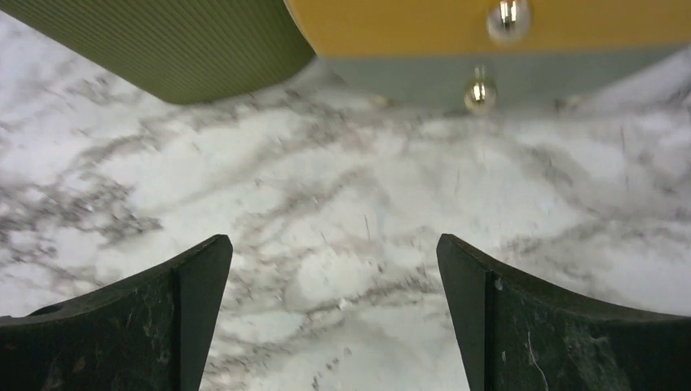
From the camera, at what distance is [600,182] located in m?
0.271

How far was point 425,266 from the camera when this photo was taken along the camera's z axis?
28.3 cm

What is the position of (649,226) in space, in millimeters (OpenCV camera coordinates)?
(223, 21, 258)

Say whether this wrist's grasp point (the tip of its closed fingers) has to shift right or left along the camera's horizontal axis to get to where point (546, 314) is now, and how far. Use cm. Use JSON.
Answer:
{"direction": "right", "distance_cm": 4.6}

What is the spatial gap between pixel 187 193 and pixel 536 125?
1.047 feet

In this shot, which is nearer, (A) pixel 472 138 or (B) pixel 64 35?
(B) pixel 64 35

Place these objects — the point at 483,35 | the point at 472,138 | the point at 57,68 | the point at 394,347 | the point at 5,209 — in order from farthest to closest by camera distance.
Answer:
the point at 57,68 > the point at 5,209 > the point at 472,138 > the point at 394,347 > the point at 483,35

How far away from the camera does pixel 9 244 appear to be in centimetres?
36.7

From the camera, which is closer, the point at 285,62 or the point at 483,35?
the point at 483,35

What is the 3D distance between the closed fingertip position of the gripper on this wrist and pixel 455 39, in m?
0.140

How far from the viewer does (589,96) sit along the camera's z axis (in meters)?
0.286

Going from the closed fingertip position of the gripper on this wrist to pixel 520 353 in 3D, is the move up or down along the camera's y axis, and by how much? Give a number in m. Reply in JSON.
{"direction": "down", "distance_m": 0.017}

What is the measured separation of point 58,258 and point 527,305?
433 millimetres

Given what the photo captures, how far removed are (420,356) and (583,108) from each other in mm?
238

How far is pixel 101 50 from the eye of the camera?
227mm

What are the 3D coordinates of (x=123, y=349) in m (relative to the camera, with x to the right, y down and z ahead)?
(-0.051, 0.034, 0.079)

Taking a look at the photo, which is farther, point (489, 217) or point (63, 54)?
point (63, 54)

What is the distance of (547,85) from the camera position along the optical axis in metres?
0.237

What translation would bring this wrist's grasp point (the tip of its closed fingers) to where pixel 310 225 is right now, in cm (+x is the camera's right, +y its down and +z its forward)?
(-2.6, 0.5, 16.0)

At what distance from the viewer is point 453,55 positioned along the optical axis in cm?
21.7

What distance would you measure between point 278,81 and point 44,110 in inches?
11.64

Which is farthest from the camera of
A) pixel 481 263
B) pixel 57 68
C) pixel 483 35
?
pixel 57 68

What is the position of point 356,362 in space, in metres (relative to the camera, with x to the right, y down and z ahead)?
(0.007, 0.130, 0.278)

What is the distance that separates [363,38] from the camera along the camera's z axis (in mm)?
210

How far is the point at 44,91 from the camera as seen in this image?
1.329 feet

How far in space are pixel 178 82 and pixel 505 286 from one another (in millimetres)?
280
